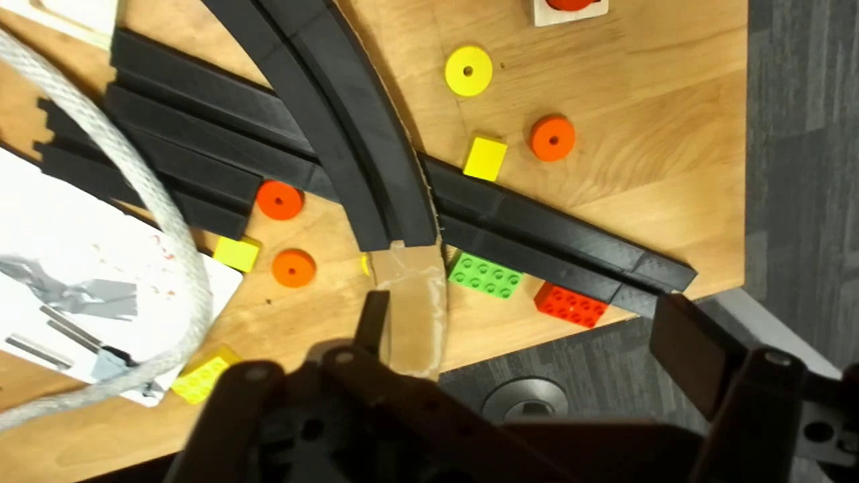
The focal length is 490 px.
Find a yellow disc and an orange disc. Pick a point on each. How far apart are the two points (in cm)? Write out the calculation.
Yellow disc: pixel (470, 62), depth ≈ 36.9 cm
Orange disc: pixel (553, 133), depth ≈ 39.9 cm
Difference in the image plane ≈ 8.4 cm
Depth difference = 39.9 − 36.9 = 3.0 cm
Straight-line distance = √(difference in the image plane² + depth difference²) = √(8.4² + 3.0²) = 8.9 cm
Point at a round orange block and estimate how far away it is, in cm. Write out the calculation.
Location: (293, 267)
Edge pixels: (272, 268), (315, 268)
Size in pixels = 315 − 272 = 43 px
Real size ≈ 3.9 cm
Depth = focal length × real size / size in pixels = 490 × 3.9 / 43 = 44.4 cm
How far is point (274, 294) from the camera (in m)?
0.470
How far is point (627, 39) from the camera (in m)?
0.377
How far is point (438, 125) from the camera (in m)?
0.400
